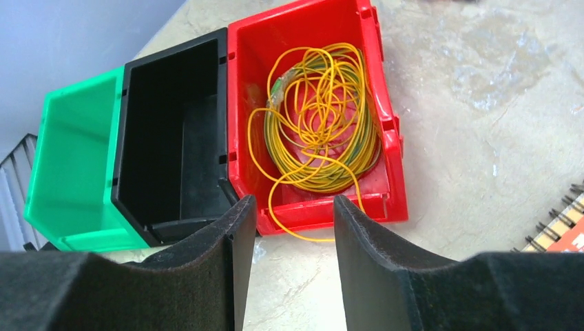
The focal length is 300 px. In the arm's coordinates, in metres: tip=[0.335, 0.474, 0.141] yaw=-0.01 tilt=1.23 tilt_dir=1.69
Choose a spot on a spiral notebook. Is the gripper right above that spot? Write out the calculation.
Spiral notebook: pixel (560, 236)
Spot straight below the gripper: (345, 229)
Offset right in the image: about 0.147 m
Offset up in the image: about -0.013 m
Image right, in the arm's axes = (cos(yaw), sin(yaw)) = (cos(-0.01), sin(-0.01)) = (1.000, -0.010)
Image up, in the arm's axes = (-sin(yaw), cos(yaw)) = (0.010, 1.000)
Move = offset right * image right + offset up * image up = 0.147 * (1.000, -0.010) + (-0.013) * (0.010, 1.000) = (0.147, -0.014) m
Target = tip + move = (0.335, 0.474) + (0.147, -0.014) = (0.482, 0.460) m
Distance to move = sqrt(0.147^2 + (-0.014)^2) = 0.148 m
Lined up (within 0.02 m)? 0.148 >= 0.02, so no
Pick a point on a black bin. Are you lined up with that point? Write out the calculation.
Black bin: pixel (173, 193)
Spot straight below the gripper: (345, 229)
Offset right in the image: about -0.180 m
Offset up in the image: about 0.043 m
Image right, in the arm's axes = (cos(yaw), sin(yaw)) = (cos(-0.01), sin(-0.01)) = (1.000, -0.010)
Image up, in the arm's axes = (-sin(yaw), cos(yaw)) = (0.010, 1.000)
Move = offset right * image right + offset up * image up = -0.180 * (1.000, -0.010) + 0.043 * (0.010, 1.000) = (-0.180, 0.045) m
Target = tip + move = (0.335, 0.474) + (-0.180, 0.045) = (0.155, 0.519) m
Distance to move = sqrt((-0.180)^2 + 0.045^2) = 0.186 m
Lined up (within 0.02 m)? 0.186 >= 0.02, so no
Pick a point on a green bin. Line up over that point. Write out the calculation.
Green bin: pixel (71, 212)
Spot straight below the gripper: (345, 229)
Offset right in the image: about -0.299 m
Offset up in the image: about 0.026 m
Image right, in the arm's axes = (cos(yaw), sin(yaw)) = (cos(-0.01), sin(-0.01)) = (1.000, -0.010)
Image up, in the arm's axes = (-sin(yaw), cos(yaw)) = (0.010, 1.000)
Move = offset right * image right + offset up * image up = -0.299 * (1.000, -0.010) + 0.026 * (0.010, 1.000) = (-0.299, 0.029) m
Target = tip + move = (0.335, 0.474) + (-0.299, 0.029) = (0.036, 0.503) m
Distance to move = sqrt((-0.299)^2 + 0.029^2) = 0.300 m
Lined up to begin with (within 0.02 m)? 0.300 >= 0.02, so no
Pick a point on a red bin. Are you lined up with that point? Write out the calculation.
Red bin: pixel (315, 23)
Spot straight below the gripper: (345, 229)
Offset right in the image: about -0.004 m
Offset up in the image: about 0.164 m
Image right, in the arm's axes = (cos(yaw), sin(yaw)) = (cos(-0.01), sin(-0.01)) = (1.000, -0.010)
Image up, in the arm's axes = (-sin(yaw), cos(yaw)) = (0.010, 1.000)
Move = offset right * image right + offset up * image up = -0.004 * (1.000, -0.010) + 0.164 * (0.010, 1.000) = (-0.002, 0.164) m
Target = tip + move = (0.335, 0.474) + (-0.002, 0.164) = (0.333, 0.638) m
Distance to move = sqrt((-0.002)^2 + 0.164^2) = 0.164 m
Lined up (within 0.02 m)? 0.164 >= 0.02, so no
